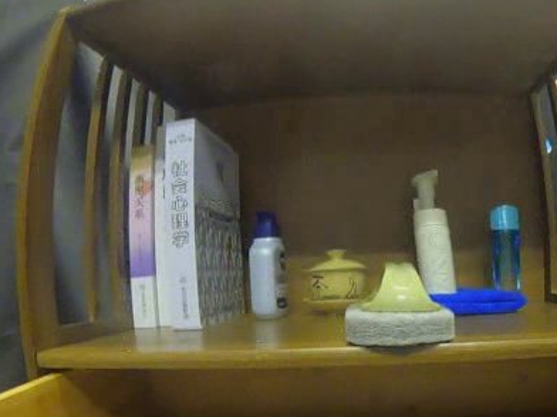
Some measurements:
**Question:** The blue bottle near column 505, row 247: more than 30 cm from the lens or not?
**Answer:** Yes.

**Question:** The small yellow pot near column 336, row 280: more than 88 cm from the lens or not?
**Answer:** No.

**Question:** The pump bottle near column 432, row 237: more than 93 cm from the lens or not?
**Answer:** No.

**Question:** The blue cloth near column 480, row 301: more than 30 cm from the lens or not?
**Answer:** Yes.

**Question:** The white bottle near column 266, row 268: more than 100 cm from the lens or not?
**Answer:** No.

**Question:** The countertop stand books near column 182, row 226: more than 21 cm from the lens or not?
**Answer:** Yes.

